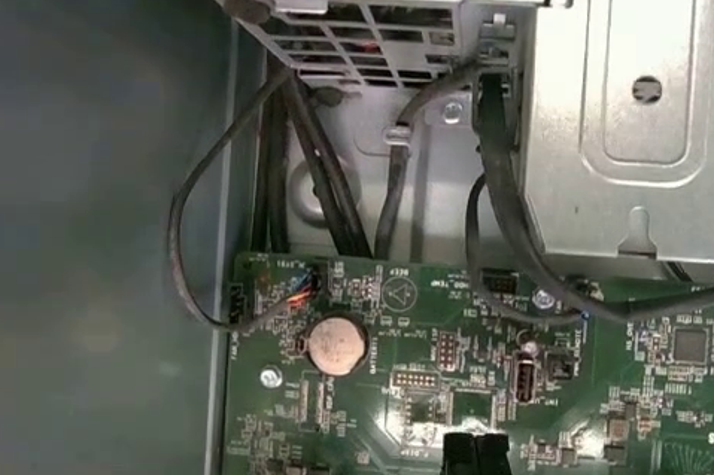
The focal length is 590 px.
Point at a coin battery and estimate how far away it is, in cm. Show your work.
Location: (336, 344)
Endpoints: (314, 322), (358, 365)
Size in the image = √((358 − 314)² + (365 − 322)²) = 62 px
Real size ≈ 2.1 cm
Depth = focal length × real size ÷ size in the image = 590 × 2.1 ÷ 62 = 20.0 cm
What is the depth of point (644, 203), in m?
0.124
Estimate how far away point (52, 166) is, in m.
0.119
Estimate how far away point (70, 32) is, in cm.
12.1
